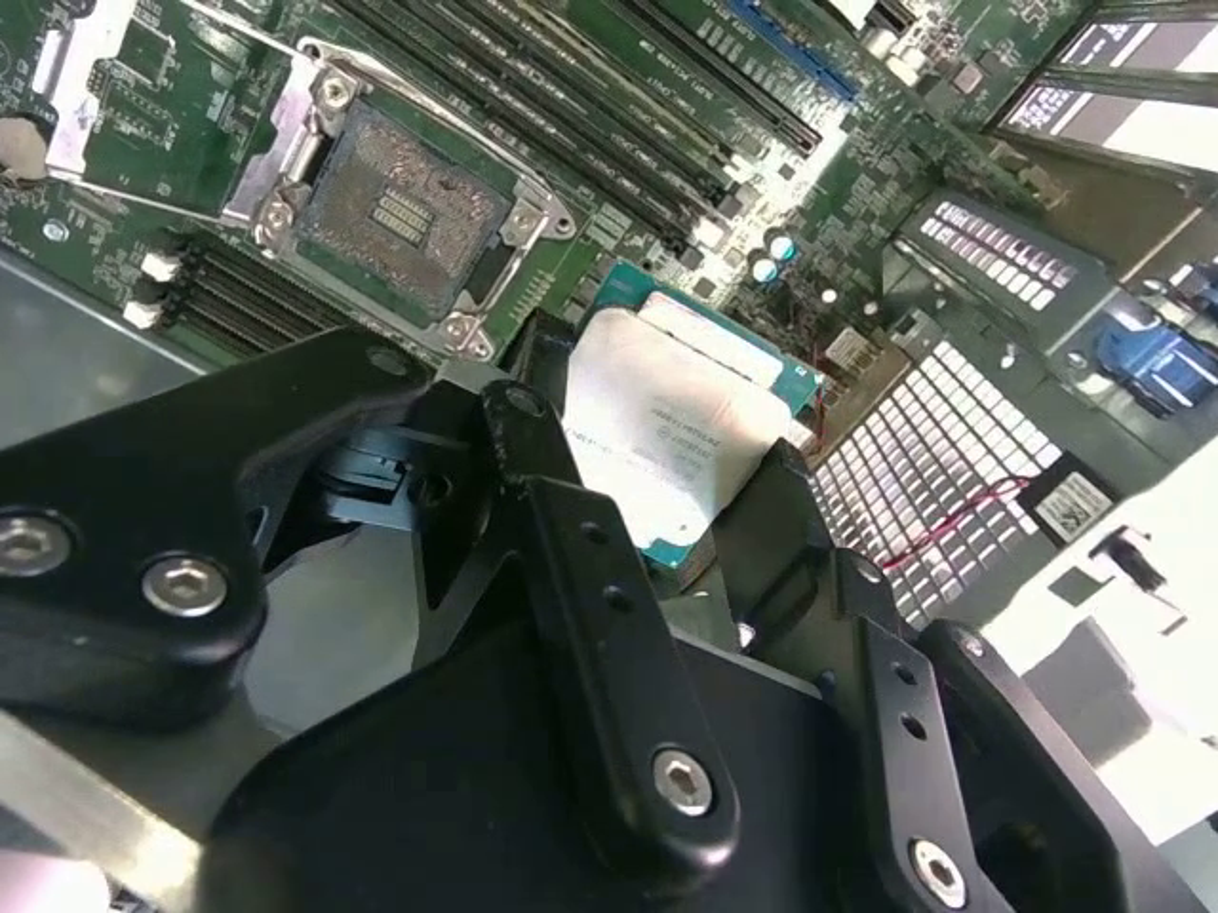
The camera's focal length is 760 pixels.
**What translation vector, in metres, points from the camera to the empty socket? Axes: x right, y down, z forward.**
(-0.073, -0.083, 0.258)

